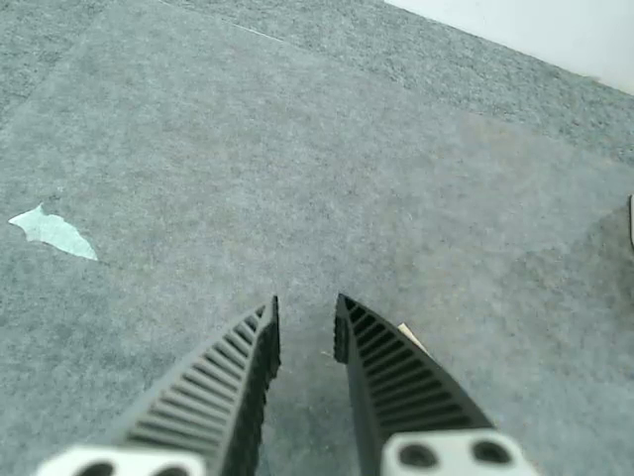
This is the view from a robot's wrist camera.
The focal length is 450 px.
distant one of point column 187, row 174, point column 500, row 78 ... Point column 500, row 78
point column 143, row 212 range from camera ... 201 mm
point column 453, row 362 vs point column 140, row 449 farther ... Point column 453, row 362
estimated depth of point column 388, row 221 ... 230 mm
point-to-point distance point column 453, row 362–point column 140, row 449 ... 166 mm
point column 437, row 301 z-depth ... 219 mm
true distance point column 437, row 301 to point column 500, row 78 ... 188 mm
